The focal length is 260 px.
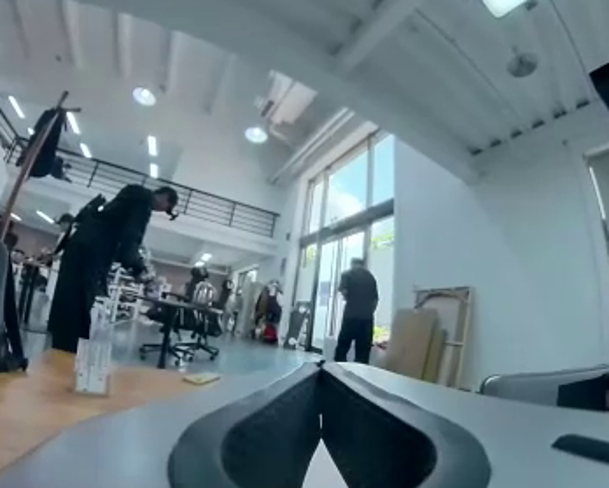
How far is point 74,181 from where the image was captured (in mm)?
4563

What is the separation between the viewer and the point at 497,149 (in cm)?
240.5

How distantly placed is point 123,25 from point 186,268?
484.8 centimetres

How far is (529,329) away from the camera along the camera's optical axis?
6.063 feet

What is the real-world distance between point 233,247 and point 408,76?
5029mm

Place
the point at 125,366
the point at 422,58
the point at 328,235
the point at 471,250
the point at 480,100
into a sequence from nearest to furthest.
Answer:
the point at 125,366 → the point at 422,58 → the point at 480,100 → the point at 471,250 → the point at 328,235

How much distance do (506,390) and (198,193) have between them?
618.6 centimetres

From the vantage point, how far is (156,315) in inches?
102.30

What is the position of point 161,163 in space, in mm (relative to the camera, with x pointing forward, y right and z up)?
(5291, -3141, 1744)

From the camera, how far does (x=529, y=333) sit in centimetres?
183.9

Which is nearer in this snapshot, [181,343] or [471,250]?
[471,250]

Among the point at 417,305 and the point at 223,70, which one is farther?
the point at 223,70

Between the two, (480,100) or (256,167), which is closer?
(480,100)

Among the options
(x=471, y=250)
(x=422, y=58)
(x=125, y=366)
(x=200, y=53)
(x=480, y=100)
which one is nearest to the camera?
(x=125, y=366)

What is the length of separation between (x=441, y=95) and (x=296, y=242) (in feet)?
14.161

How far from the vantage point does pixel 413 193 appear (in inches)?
131.35

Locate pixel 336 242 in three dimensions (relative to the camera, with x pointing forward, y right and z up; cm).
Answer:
(495.5, 61.0, 3.1)

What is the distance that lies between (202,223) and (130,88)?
331.8 centimetres

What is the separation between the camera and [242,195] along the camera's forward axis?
602.9 centimetres

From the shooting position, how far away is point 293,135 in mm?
5645

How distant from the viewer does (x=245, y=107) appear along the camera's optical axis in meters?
4.978

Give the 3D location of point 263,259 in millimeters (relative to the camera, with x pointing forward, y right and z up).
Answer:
(6115, -953, -370)

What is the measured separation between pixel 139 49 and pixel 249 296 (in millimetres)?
5276
